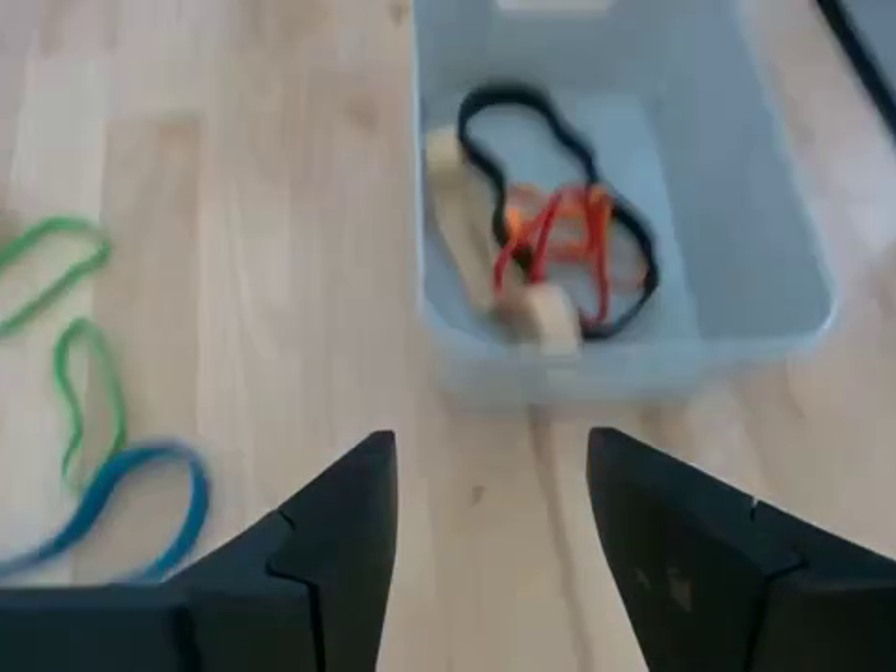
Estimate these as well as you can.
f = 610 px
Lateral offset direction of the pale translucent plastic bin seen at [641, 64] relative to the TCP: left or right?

right

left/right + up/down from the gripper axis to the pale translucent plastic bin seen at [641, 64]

9.6 cm to the right, 8.5 cm up

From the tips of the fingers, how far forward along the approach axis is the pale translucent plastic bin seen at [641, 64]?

about 24.3 cm

